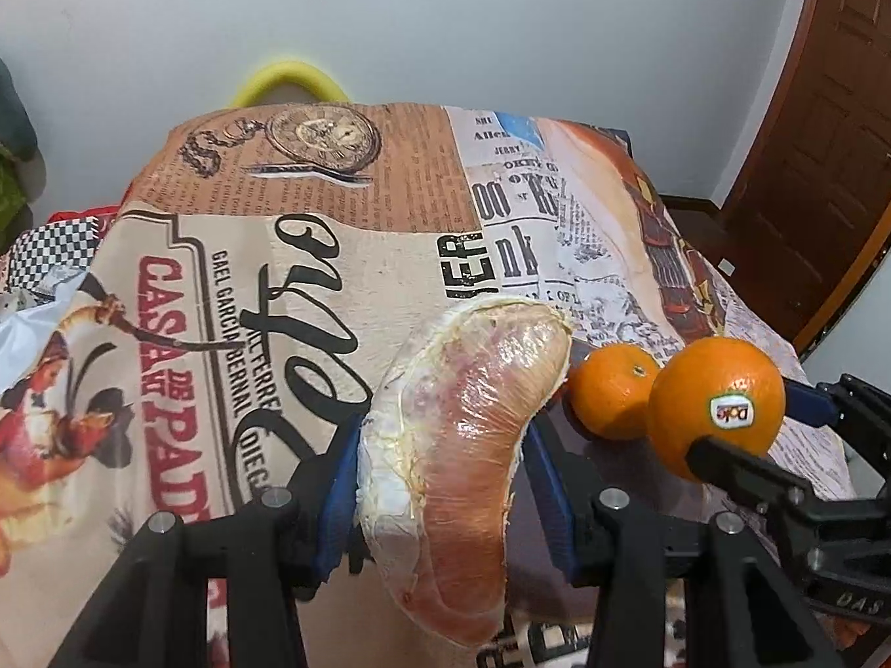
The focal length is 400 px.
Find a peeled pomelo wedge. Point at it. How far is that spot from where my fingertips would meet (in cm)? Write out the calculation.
Where the fingertips would meet: pixel (447, 423), depth ≈ 13.1 cm
Peeled pomelo wedge: pixel (455, 403), depth ≈ 10.2 cm
Forward = object depth − fingertip depth = 10.2 − 13.1 = -2.9 cm
Right of the fingertips ≈ 0.2 cm
Down from the fingertips ≈ -1.3 cm
Distance = √(forward² + right² + down²) = √((-2.9)² + 0.2² + (-1.3)²) = 3.2 cm
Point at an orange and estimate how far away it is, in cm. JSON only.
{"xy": [721, 388], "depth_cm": 12.4}
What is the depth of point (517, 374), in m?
0.11
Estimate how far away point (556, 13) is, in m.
0.97
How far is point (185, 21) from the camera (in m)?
0.68
